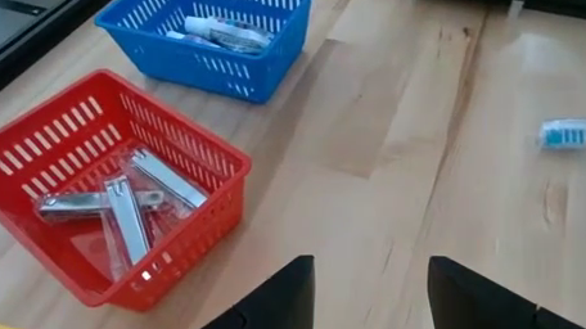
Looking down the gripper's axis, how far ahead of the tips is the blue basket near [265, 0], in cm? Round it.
Around 33 cm.
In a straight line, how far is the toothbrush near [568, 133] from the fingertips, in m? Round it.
Around 0.27 m.
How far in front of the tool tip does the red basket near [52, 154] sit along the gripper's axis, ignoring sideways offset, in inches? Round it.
Around 7 in.
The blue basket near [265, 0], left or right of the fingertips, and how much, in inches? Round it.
Left by 3 in.
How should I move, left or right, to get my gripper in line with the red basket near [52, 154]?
Left.
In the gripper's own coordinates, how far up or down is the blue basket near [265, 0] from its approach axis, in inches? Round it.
Up by 4 in.
